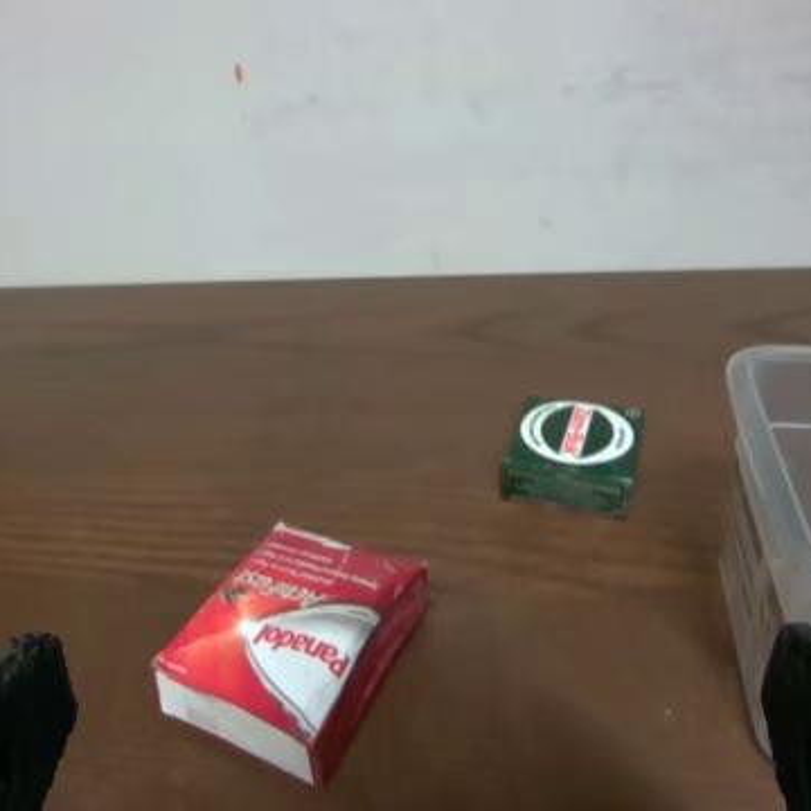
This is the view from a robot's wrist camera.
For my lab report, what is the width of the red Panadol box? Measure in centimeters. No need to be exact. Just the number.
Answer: 7
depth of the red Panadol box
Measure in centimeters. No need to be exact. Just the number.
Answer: 25
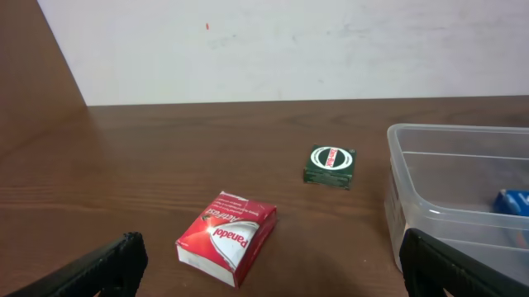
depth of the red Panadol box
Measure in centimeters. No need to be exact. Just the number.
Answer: 26
